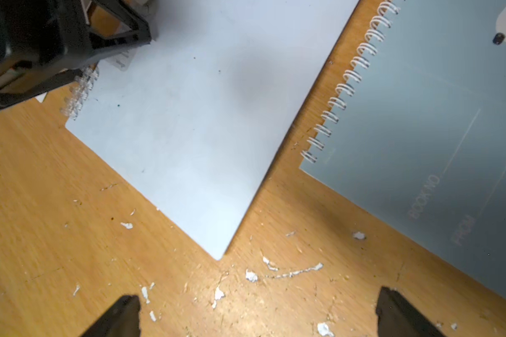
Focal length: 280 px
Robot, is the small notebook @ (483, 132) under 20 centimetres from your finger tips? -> Yep
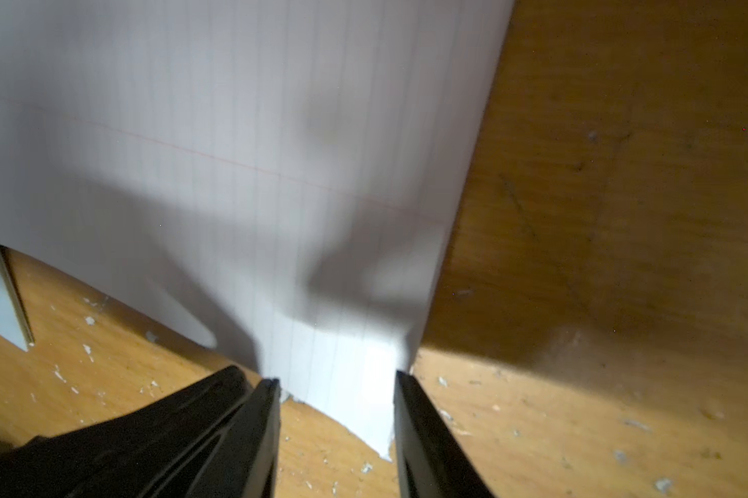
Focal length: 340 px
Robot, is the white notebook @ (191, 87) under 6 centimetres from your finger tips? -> Nope
